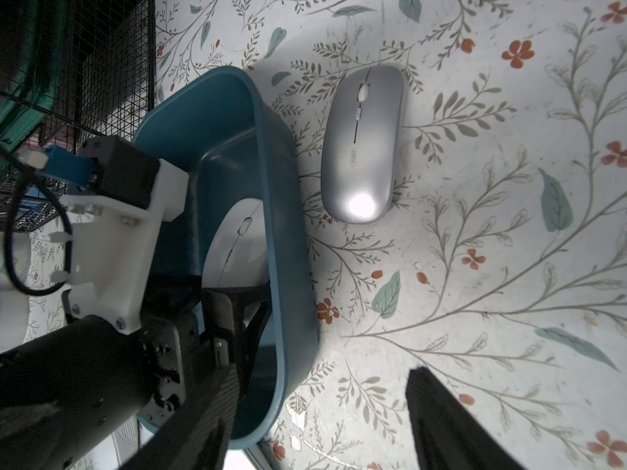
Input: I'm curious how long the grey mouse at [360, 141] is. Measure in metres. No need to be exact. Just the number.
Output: 0.11
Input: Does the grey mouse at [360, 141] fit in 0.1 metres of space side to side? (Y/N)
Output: Y
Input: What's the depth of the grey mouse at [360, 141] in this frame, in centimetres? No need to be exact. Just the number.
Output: 19
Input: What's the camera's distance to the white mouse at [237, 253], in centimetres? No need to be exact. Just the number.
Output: 19
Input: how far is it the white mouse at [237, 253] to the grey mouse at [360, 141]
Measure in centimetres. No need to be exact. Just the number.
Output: 12
